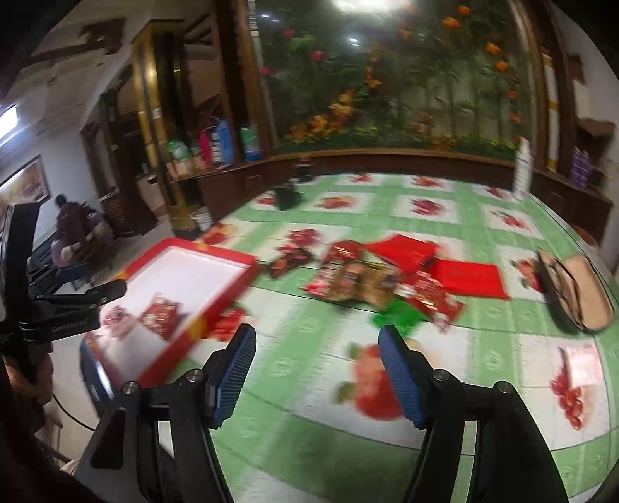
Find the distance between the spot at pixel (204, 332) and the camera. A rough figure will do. ~0.26 m.
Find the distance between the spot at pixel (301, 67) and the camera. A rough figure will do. ~1.09 m.
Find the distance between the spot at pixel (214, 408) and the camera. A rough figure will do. ~0.06 m.
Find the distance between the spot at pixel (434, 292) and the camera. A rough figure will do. ~0.23 m.
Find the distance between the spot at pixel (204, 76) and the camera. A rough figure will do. ~1.57 m.
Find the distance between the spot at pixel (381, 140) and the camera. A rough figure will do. ~1.24 m.
